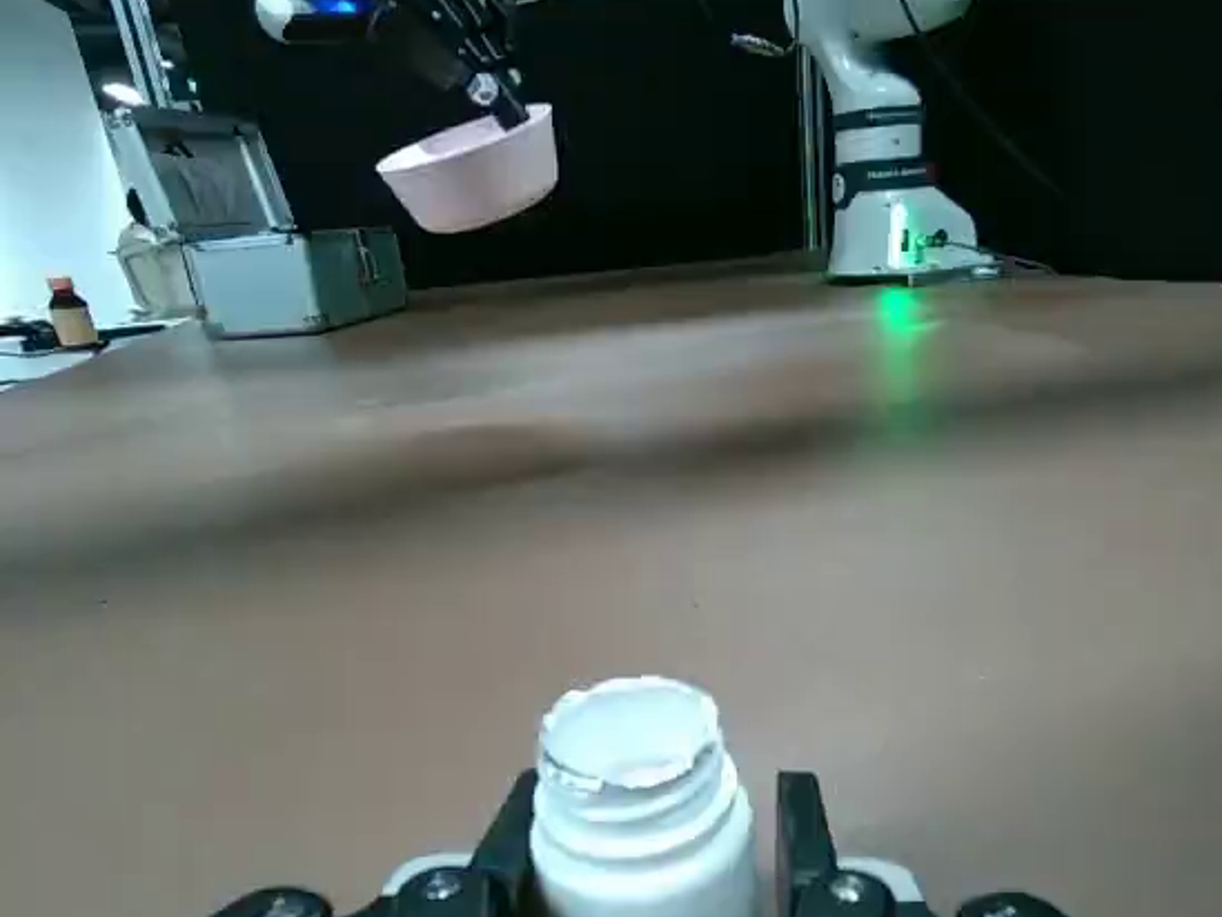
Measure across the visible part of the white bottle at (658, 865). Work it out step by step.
Actual size ~ 3.0 cm
Edges: (540, 873), (754, 860)
Apparent size = sqrt((754 - 540)**2 + (873 - 860)**2) = 214 px
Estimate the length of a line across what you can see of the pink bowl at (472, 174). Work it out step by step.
Actual size ~ 9.4 cm
Edges: (399, 199), (553, 148)
Apparent size = sqrt((553 - 399)**2 + (199 - 148)**2) = 162 px
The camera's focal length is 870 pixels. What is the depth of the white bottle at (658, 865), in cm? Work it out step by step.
Depth = focal length * actual size / apparent size = 870 * 3.0 / 214 = 12.2 cm
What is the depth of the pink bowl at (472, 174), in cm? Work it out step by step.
Depth = focal length * actual size / apparent size = 870 * 9.4 / 162 = 50.5 cm
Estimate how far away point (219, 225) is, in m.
1.17
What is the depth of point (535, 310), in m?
1.13
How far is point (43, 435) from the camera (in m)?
0.63
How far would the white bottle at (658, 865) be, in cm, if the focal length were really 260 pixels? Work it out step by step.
Depth = focal length * actual size / apparent size = 260 * 3.0 / 214 = 3.6 cm
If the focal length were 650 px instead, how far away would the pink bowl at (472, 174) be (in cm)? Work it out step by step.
Depth = focal length * actual size / apparent size = 650 * 9.4 / 162 = 37.7 cm
